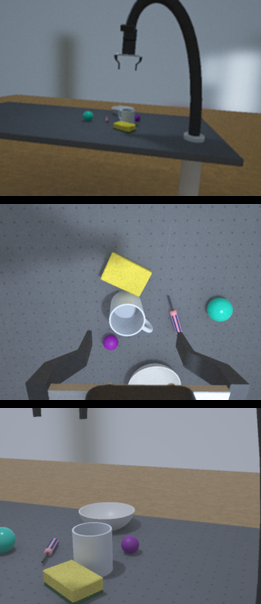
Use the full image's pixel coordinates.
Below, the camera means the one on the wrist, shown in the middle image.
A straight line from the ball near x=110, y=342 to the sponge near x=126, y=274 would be 17.5 cm long.
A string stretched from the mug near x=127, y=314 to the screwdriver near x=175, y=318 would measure 11.9 cm.
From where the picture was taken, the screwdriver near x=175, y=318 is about 48.8 cm away.
